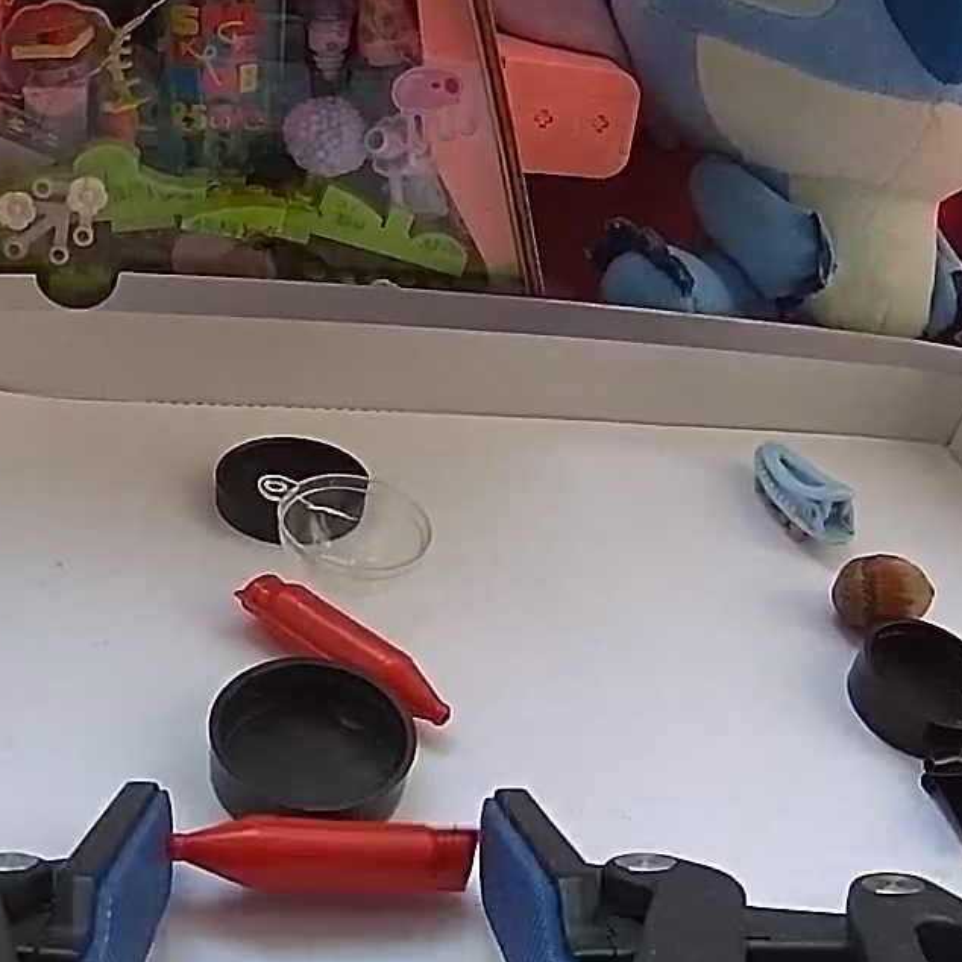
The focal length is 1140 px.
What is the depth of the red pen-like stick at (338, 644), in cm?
21.2
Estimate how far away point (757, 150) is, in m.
0.285
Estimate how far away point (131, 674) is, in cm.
20.3
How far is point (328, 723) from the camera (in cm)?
18.7
